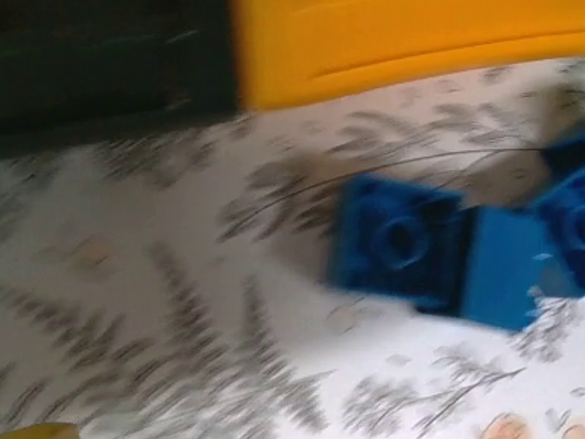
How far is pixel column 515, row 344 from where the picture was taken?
roughly 18.4 cm
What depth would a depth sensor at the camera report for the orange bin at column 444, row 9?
roughly 14.6 cm
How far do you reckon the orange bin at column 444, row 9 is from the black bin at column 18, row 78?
roughly 9.9 cm
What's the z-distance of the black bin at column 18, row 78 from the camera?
roughly 12.7 cm
